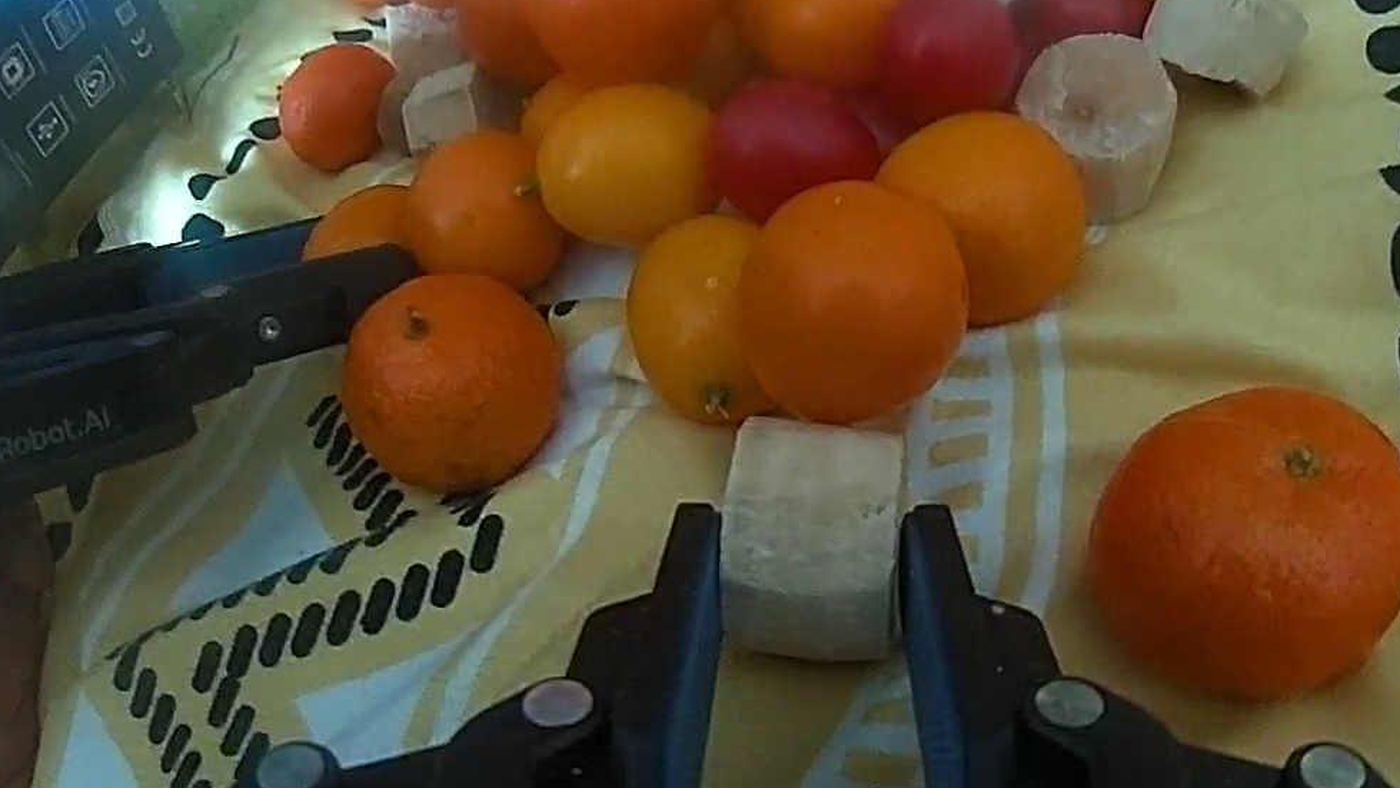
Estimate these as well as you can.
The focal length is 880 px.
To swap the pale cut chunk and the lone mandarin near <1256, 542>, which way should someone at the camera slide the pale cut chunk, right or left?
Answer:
right
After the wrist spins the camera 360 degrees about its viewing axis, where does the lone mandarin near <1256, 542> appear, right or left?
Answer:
right
